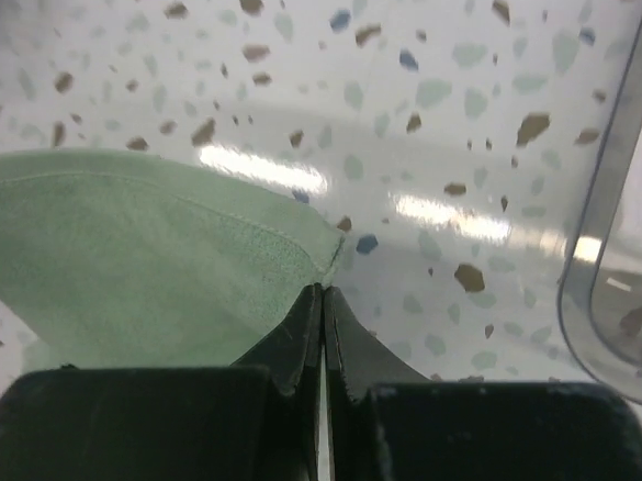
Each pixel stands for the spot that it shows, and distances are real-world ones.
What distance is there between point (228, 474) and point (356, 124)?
0.287 metres

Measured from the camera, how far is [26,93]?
0.370 metres

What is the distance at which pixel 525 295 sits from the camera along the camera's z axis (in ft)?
0.889

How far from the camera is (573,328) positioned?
0.184m

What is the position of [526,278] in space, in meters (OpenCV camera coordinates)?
(0.130, 0.024, 0.271)

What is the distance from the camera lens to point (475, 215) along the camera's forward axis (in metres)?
0.279

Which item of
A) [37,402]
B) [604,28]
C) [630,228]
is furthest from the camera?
[604,28]

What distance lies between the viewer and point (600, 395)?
1.27 inches

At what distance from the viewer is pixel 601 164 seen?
216 millimetres

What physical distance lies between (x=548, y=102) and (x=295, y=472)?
0.278 metres

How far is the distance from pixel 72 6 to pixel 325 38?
0.222 metres

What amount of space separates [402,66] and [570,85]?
10.6cm

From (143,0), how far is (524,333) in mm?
374

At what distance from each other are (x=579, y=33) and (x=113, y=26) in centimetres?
34.2

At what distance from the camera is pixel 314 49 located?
1.005 feet

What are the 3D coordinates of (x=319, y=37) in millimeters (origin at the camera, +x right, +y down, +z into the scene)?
(-1, -143, 305)

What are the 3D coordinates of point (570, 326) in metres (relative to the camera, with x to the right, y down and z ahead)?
(0.109, 0.038, 0.185)

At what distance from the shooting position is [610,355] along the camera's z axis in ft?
0.606

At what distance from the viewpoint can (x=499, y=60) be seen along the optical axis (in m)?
0.275

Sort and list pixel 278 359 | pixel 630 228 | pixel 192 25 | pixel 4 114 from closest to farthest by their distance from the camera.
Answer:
pixel 278 359 < pixel 630 228 < pixel 192 25 < pixel 4 114

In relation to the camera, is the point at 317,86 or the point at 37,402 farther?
the point at 317,86

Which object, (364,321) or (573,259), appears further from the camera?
(364,321)

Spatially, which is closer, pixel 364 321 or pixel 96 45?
pixel 364 321
